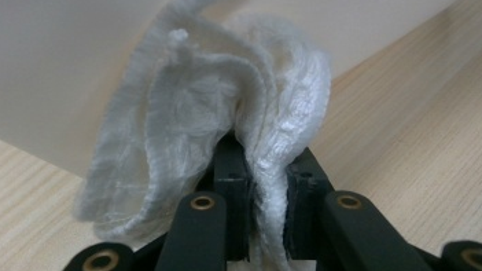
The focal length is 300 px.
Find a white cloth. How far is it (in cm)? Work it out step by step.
Location: (236, 74)
Edges: (103, 125), (312, 136)
Apparent size = √((312 − 103)² + (136 − 125)²) = 209 px
Actual size ≈ 6.0 cm
Depth = focal length × actual size ÷ apparent size = 300 × 6.0 ÷ 209 = 8.6 cm
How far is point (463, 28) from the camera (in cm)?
17.7
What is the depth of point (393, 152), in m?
0.15
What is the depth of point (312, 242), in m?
0.08
